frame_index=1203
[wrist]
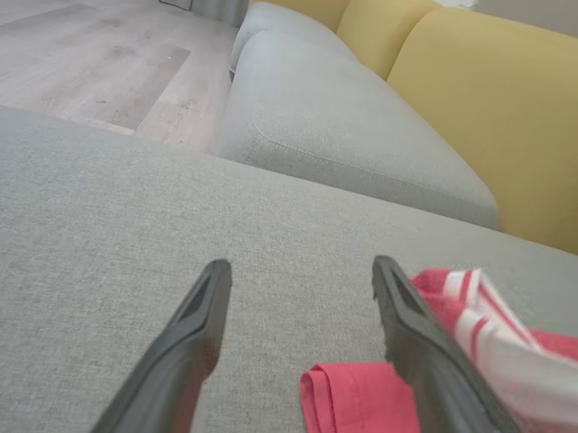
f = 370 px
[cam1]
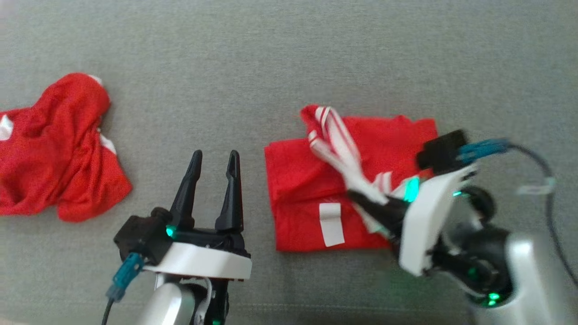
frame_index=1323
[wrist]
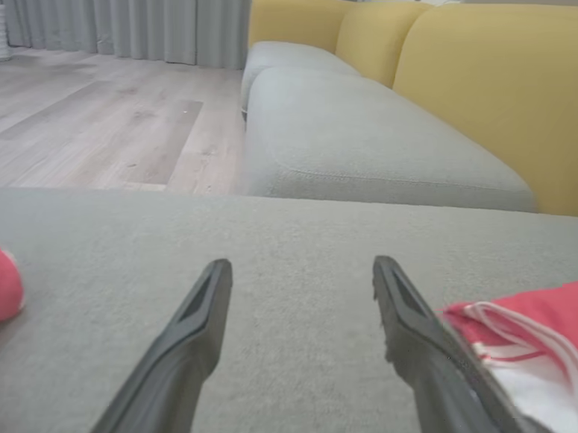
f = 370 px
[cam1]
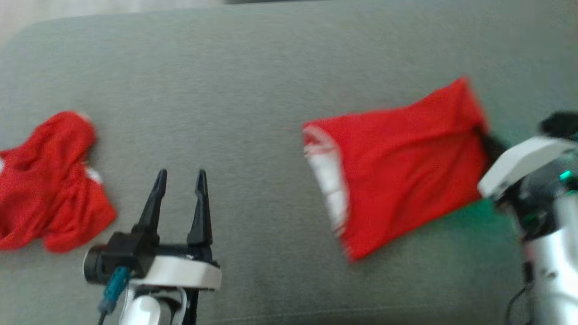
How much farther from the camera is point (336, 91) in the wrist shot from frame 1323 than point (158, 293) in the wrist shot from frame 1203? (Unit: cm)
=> 92.1 centimetres
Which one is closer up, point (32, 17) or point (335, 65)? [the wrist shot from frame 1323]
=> point (335, 65)
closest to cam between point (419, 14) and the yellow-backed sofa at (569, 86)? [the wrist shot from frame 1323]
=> the yellow-backed sofa at (569, 86)
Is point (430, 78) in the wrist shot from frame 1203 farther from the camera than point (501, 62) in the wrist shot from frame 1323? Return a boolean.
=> true
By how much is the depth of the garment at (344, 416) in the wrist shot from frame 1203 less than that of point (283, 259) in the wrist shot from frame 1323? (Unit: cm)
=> 14.0 centimetres
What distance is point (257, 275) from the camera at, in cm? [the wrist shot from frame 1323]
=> 29.4 centimetres
